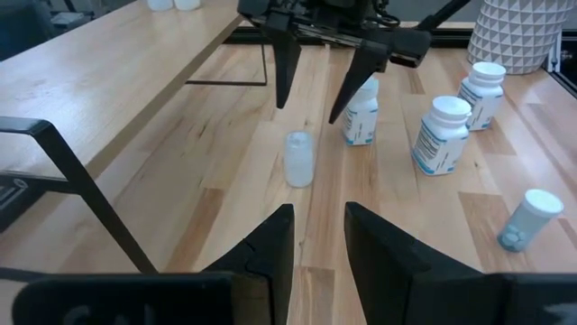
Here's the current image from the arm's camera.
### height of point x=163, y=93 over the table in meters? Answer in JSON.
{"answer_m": 0.146}

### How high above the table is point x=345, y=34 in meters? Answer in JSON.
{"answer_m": 0.160}

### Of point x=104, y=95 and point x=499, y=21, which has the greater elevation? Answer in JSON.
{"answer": "point x=104, y=95"}

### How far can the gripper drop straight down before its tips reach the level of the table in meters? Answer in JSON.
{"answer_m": 0.165}

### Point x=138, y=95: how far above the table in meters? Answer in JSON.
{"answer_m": 0.149}

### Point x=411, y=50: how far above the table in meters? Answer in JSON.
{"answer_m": 0.157}

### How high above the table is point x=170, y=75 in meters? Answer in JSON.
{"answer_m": 0.149}

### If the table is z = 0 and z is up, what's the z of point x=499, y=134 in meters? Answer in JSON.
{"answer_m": 0.000}

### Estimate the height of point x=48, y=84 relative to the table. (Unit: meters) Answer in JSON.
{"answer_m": 0.149}

